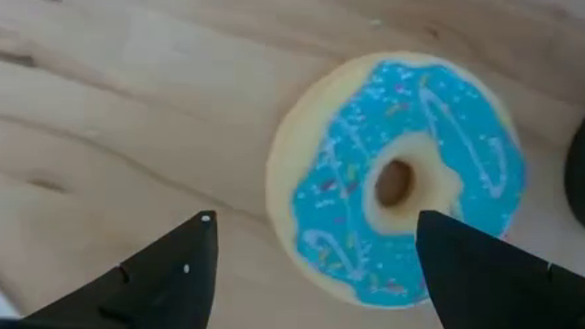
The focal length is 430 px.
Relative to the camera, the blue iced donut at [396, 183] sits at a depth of 5.5 inches.
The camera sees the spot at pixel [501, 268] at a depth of 3.0 inches.
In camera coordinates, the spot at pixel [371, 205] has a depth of 5.0 inches.
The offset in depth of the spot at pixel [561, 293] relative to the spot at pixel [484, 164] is -2.5 inches.
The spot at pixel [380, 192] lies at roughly 5.5 inches from the camera.
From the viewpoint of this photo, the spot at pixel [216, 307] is 5.9 inches away.
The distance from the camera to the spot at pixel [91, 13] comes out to 5.0 inches.
